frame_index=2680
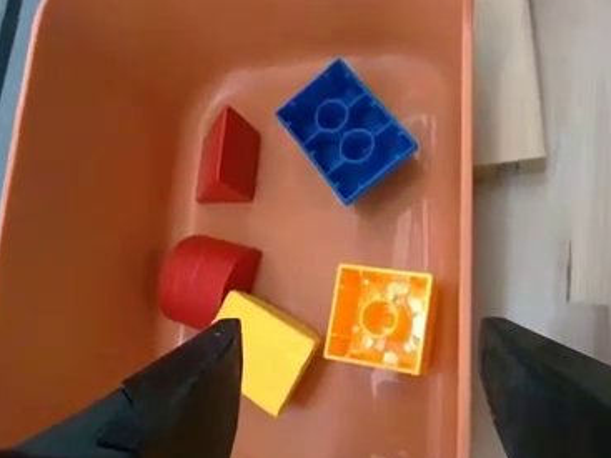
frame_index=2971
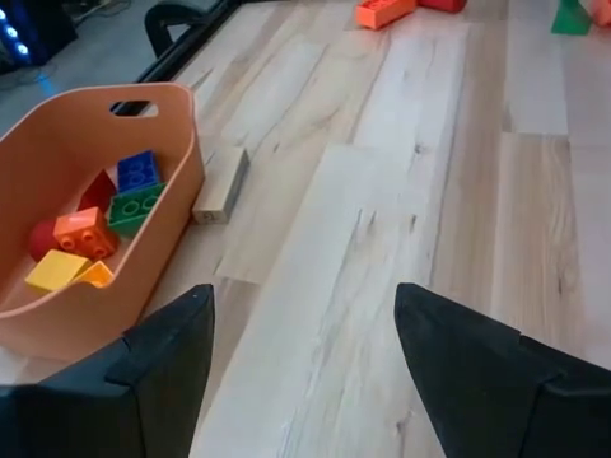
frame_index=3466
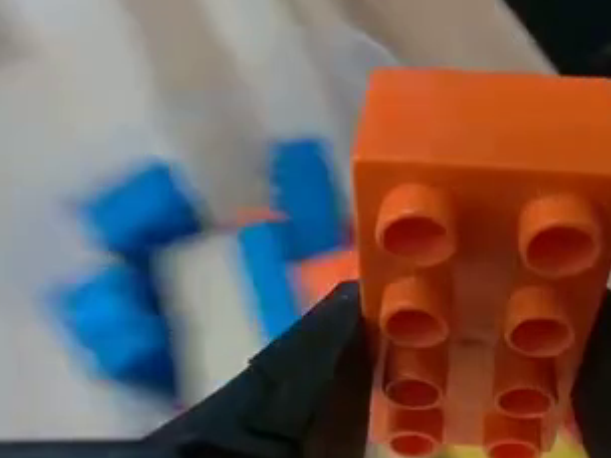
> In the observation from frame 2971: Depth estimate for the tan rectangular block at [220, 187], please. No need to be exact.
approximately 320 mm
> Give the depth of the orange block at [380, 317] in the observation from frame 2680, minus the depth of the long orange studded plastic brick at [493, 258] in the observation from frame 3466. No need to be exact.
97 mm
